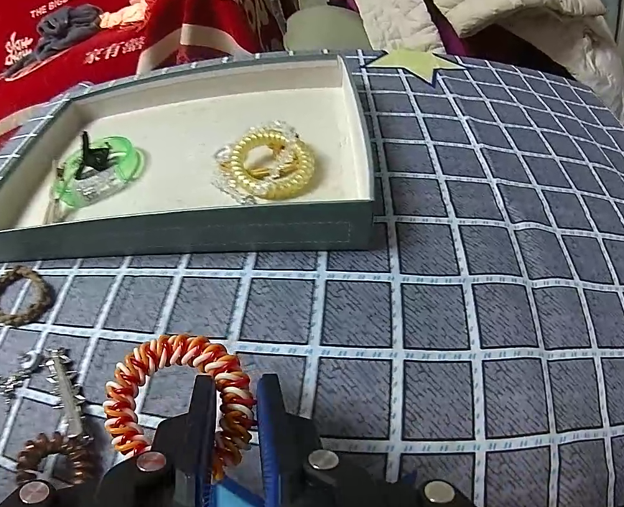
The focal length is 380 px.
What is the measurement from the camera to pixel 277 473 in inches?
2.64

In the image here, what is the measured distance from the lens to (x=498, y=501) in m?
0.122

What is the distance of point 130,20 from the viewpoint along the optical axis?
1074 mm

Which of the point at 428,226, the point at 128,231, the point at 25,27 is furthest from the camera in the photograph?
the point at 25,27

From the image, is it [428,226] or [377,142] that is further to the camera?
[377,142]

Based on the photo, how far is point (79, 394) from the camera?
0.157 meters

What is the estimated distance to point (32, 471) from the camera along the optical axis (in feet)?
0.384

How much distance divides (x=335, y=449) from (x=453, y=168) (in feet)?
0.661

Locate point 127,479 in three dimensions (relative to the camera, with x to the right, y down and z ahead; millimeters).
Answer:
(-34, 43, 57)

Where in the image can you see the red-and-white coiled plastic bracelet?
[180,396]

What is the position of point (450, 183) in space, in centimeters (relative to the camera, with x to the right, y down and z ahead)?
(9.5, -4.8, 24.5)

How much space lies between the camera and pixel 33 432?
0.141 meters

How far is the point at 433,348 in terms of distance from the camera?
0.170 meters

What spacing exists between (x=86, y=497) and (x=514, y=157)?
12.59 inches

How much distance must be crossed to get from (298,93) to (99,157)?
18.5cm

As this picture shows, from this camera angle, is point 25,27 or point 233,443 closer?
point 233,443

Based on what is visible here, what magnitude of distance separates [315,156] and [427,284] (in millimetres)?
125

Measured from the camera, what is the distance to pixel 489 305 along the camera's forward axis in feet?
0.599
